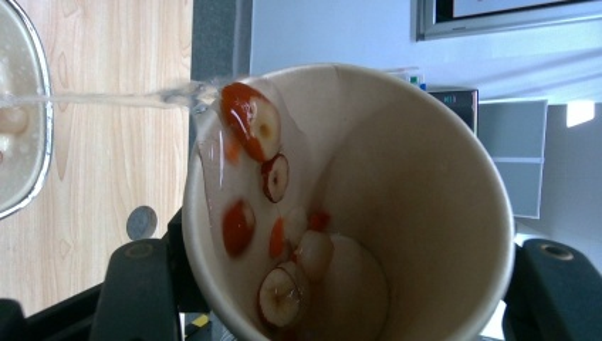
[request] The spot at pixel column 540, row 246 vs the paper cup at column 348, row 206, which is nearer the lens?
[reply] spot at pixel column 540, row 246
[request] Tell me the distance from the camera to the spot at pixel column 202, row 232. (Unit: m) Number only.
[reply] 0.074
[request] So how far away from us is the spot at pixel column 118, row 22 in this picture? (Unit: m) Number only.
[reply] 0.375
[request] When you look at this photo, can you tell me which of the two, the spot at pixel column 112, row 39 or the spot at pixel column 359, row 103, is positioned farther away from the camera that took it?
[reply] spot at pixel column 112, row 39
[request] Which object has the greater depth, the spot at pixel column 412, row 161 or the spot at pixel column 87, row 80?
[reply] spot at pixel column 87, row 80
